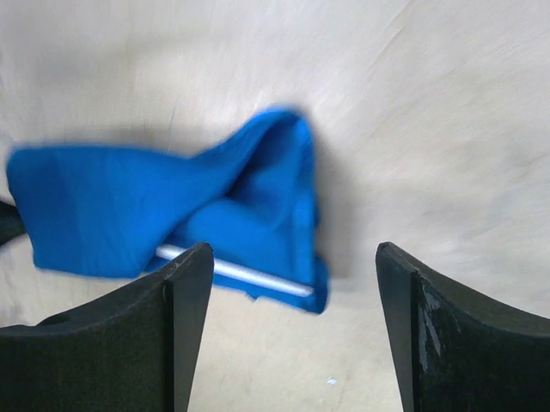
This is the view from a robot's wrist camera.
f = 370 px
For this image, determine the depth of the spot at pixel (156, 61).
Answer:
246 mm
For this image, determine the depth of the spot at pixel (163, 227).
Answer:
222 mm
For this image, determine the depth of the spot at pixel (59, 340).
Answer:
57 mm
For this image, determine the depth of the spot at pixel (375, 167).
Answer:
202 mm
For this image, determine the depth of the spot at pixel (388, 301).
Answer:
132 mm
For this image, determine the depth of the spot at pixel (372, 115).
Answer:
195 mm
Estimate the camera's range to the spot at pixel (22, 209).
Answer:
299 mm
